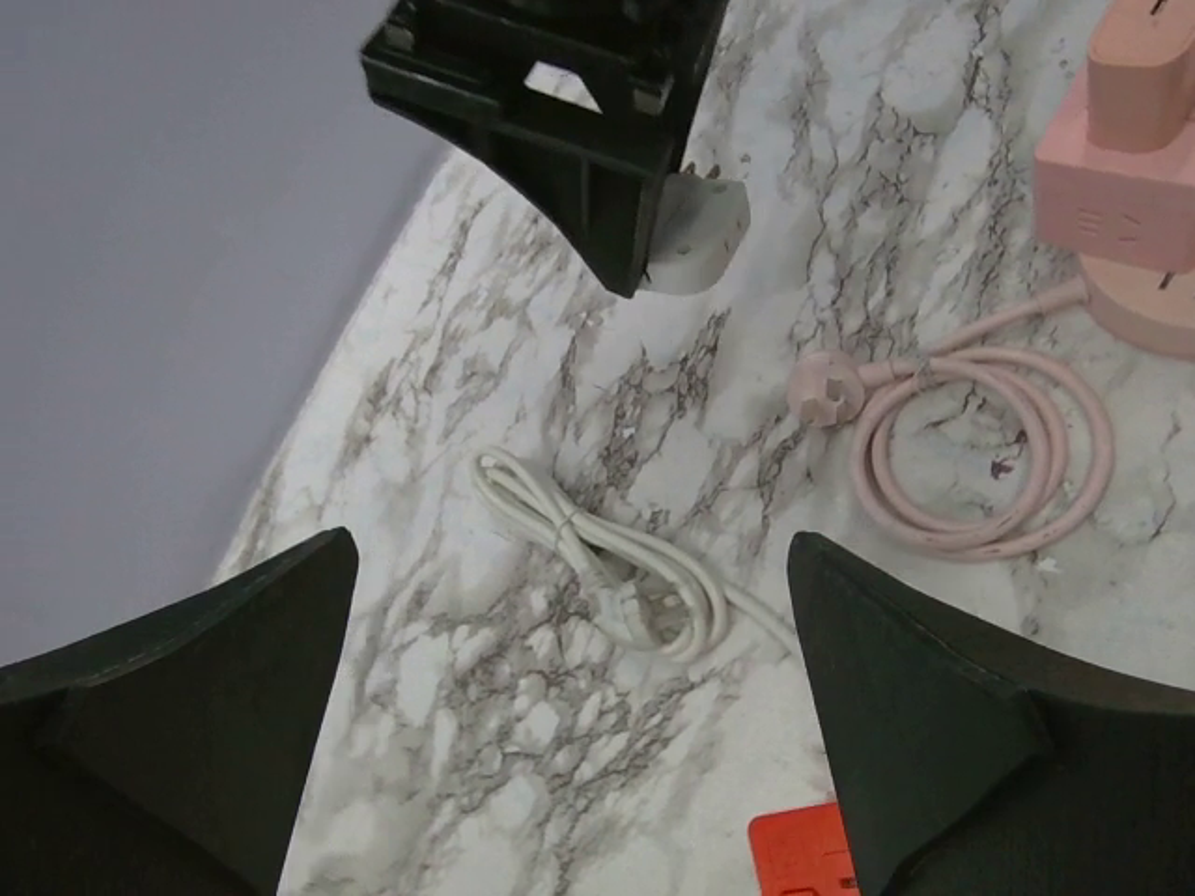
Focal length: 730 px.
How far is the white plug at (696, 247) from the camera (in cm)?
31.8
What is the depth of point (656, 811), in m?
0.357
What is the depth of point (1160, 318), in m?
0.285
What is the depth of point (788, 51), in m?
0.460
